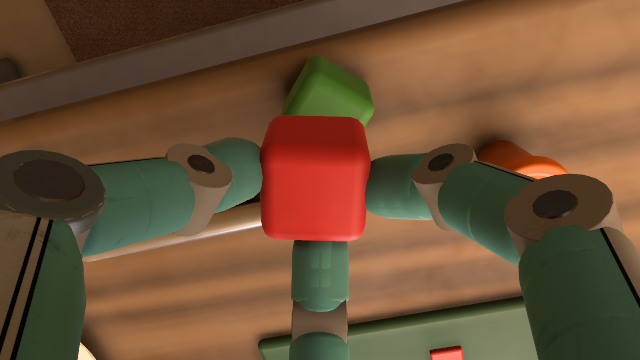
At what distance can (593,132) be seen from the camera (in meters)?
0.253

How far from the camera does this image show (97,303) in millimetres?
329

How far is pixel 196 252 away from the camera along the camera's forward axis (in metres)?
0.303

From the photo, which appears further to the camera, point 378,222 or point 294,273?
point 378,222

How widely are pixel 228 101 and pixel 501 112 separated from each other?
0.154 m

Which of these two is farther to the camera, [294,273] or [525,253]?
[294,273]

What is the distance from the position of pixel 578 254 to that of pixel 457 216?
0.128ft

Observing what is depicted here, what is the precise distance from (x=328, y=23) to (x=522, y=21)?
57.8cm

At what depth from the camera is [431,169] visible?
0.131m

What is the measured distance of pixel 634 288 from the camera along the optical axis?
0.073 meters

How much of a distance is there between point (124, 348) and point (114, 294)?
60mm

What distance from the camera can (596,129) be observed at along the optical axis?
0.252m

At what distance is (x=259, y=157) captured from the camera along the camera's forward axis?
14.7cm

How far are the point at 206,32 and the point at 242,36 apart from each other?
64mm

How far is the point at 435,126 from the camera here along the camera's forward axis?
0.253 metres

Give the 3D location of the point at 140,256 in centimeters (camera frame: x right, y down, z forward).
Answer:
(-12.4, 5.3, 30.5)

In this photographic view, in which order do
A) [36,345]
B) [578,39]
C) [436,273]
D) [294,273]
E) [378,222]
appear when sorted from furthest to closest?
[436,273] > [378,222] > [578,39] > [294,273] > [36,345]

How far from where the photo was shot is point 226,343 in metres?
0.349

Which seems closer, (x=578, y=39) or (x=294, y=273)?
(x=294, y=273)

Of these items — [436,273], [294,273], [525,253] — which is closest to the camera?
[525,253]

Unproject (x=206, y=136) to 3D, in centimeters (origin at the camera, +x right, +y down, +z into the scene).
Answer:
(-6.7, -2.6, 25.8)

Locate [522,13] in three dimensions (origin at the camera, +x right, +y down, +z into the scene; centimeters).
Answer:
(10.2, -8.4, 22.2)

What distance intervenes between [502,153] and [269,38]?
2.026 feet
